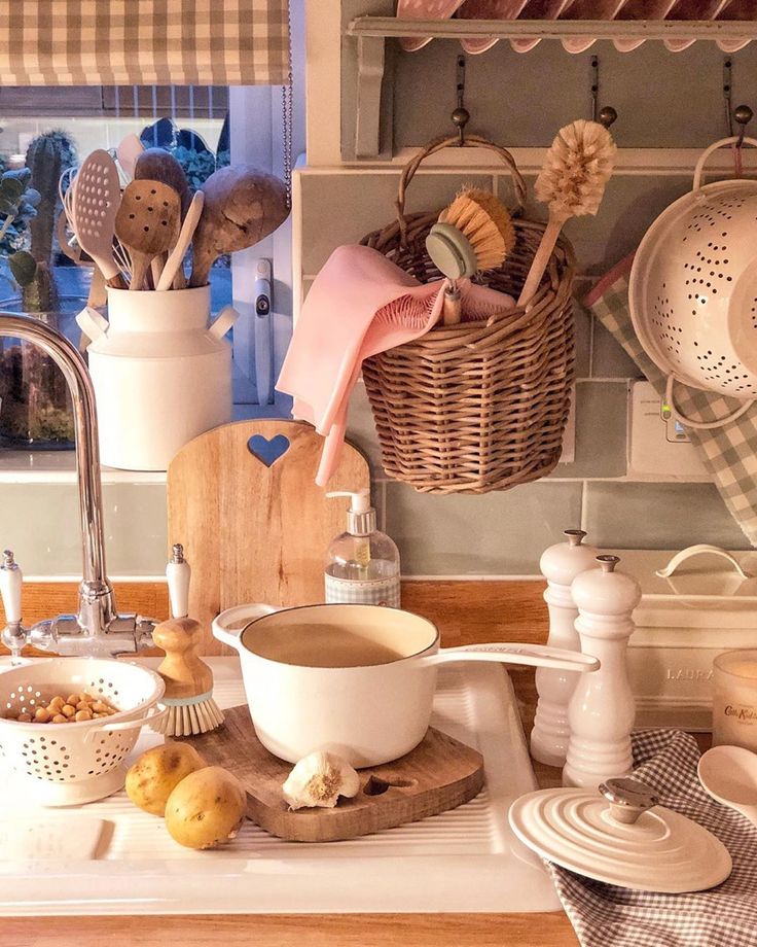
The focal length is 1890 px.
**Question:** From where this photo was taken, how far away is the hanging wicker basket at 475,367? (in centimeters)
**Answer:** 170.5 cm.

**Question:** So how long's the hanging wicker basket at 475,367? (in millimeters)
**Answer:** 324 mm.

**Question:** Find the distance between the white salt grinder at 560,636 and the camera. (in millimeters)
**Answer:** 1812 mm.

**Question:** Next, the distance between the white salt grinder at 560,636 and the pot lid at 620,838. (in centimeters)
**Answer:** 27.2 cm.

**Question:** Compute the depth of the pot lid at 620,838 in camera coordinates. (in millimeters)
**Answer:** 1586 mm.

